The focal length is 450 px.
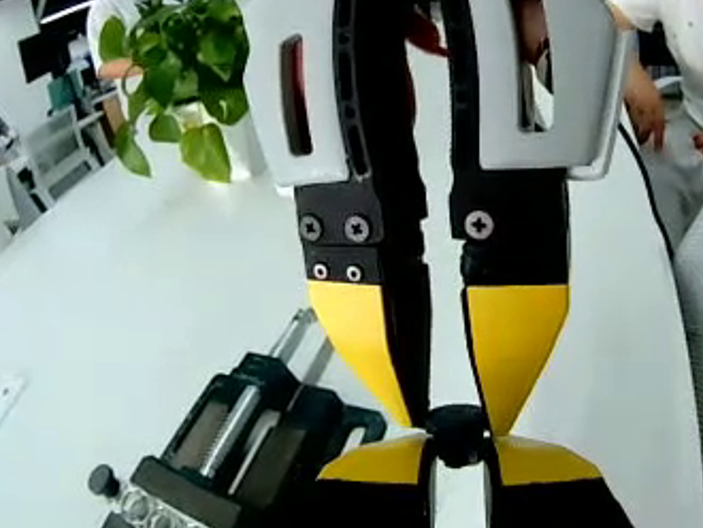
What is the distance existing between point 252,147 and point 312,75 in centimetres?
55.2

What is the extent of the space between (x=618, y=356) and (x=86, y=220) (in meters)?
0.868

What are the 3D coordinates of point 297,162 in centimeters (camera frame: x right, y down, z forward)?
(-1.3, -2.3, 10.2)

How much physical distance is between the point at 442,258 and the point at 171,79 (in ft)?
1.412

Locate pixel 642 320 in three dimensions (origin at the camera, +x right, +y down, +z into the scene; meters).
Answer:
(0.186, 0.040, 0.247)

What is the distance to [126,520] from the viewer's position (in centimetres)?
18.7

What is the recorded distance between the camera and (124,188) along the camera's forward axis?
0.835 metres

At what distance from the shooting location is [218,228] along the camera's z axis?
1.762ft

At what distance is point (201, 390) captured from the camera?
1.055ft

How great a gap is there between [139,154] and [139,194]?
8.47 inches

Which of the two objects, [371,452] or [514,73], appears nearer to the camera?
[514,73]

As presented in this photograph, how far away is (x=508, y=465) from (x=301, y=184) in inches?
3.12

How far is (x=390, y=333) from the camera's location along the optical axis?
0.106m

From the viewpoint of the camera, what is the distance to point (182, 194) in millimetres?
684

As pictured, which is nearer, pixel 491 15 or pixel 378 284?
pixel 491 15

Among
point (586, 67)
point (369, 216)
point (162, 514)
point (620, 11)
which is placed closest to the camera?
point (586, 67)

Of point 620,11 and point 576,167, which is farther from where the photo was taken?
point 620,11

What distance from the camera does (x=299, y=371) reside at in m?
0.310

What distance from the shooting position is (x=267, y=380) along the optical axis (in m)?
0.253

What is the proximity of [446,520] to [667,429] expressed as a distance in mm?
127

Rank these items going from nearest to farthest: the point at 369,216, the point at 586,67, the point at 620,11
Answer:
the point at 586,67 → the point at 369,216 → the point at 620,11

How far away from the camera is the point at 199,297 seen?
427mm

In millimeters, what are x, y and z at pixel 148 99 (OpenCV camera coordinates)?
(-292, -217, 549)
